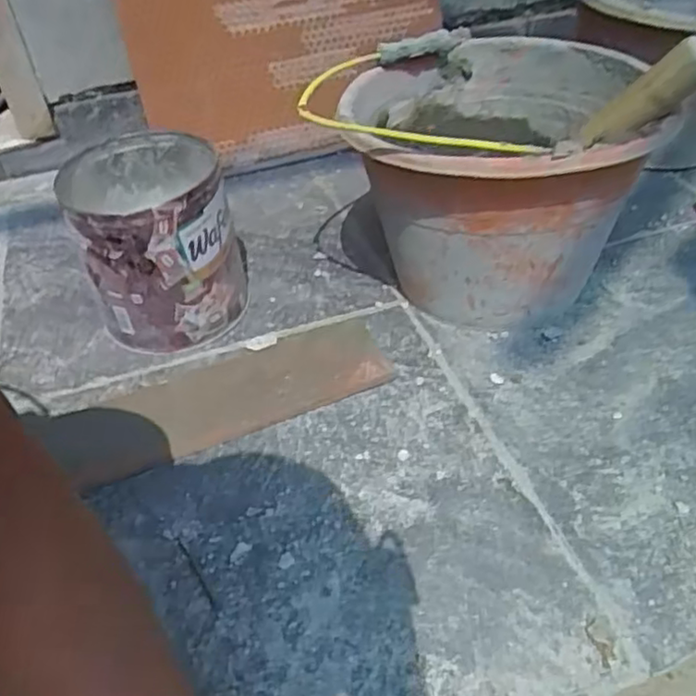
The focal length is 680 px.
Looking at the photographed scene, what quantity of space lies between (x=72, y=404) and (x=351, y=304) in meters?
0.280

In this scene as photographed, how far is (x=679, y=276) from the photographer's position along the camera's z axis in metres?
0.694

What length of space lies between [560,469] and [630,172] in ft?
0.784

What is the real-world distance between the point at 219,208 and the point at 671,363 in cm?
42.7

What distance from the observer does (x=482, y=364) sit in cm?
61.4

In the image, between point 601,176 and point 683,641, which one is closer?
point 683,641

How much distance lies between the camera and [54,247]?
2.677 feet

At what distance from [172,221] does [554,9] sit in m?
0.788

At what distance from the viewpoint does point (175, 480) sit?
54.2 centimetres

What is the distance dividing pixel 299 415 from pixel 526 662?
260mm

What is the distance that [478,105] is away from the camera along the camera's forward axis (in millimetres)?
712

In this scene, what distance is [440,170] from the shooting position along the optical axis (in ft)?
1.647

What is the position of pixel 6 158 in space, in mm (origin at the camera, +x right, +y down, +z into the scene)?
(-469, -260, 939)

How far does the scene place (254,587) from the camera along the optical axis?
46.8cm

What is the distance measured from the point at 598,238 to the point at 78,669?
1.728 ft

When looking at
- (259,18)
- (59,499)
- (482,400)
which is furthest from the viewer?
(259,18)

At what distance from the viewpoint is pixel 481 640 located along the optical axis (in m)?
0.433

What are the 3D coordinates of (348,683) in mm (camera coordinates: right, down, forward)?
(0, 207, 418)

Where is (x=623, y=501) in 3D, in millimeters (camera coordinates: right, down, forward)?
(204, 114, 500)

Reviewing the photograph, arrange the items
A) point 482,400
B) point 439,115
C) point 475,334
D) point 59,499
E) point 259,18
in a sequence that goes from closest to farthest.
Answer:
point 59,499
point 482,400
point 475,334
point 439,115
point 259,18

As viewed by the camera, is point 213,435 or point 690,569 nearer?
point 690,569

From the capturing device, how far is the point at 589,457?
0.532 m

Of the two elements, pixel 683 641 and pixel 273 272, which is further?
pixel 273 272
